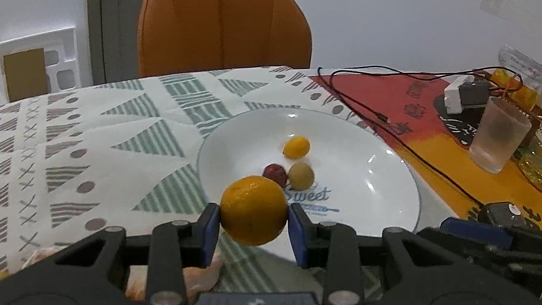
**Taking the white plate at column 363, row 187 as the reference, is the small smooth yellow-orange round fruit at column 253, row 203 farther or closer from the camera's point of view?**
Closer.

**If the small yellow fruit at column 300, row 174 had to go to where the white plate at column 363, row 187 is, what would the move be in the camera's left/right, up/down and forward/back directions? No need to be exact.**
Right 0.07 m, down 0.02 m and forward 0.02 m.

**Is the small yellow fruit at column 300, row 174 too wide to fit in the gripper, which opens to 0.01 m?**
Yep.

**Moving the white plate at column 363, row 187 horizontally to reach the small smooth yellow-orange round fruit at column 253, row 203: right or left?**
Left.

